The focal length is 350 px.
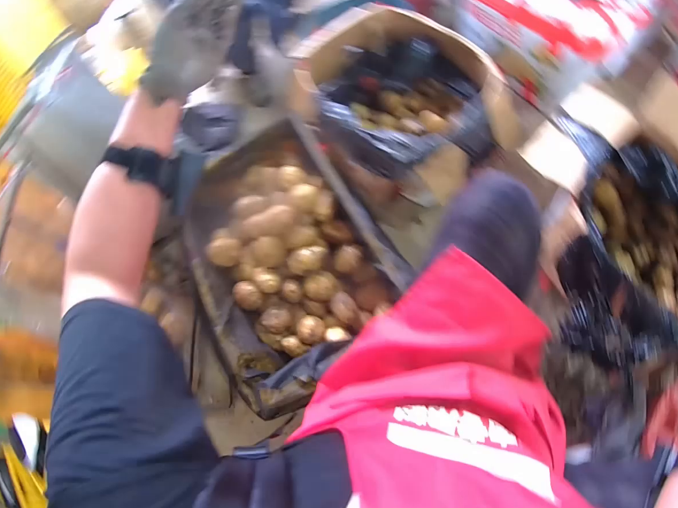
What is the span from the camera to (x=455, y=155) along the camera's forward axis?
0.69 m

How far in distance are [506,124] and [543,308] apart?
1.526 ft

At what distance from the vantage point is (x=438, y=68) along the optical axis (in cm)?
84.5

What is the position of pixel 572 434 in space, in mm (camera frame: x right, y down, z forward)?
(538, 453, 631)

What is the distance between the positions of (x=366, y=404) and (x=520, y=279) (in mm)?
250

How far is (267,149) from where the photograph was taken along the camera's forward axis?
1.01 metres

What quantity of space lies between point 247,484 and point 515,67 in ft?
3.87

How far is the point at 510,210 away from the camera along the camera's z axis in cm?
39.6

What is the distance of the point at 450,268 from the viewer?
417 millimetres

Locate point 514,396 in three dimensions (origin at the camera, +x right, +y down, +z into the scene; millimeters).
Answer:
(211, 182, 376)

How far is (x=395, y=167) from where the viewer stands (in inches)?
28.72

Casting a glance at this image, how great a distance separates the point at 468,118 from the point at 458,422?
0.63 m

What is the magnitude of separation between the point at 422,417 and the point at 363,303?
1.575ft

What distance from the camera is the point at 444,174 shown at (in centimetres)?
71.9

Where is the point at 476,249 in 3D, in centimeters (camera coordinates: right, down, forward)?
(16.8, -0.5, 40.9)

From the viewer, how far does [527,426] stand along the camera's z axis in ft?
1.17

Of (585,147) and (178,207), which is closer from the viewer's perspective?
(178,207)

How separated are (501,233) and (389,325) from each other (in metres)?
0.19

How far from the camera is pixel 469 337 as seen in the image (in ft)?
1.40
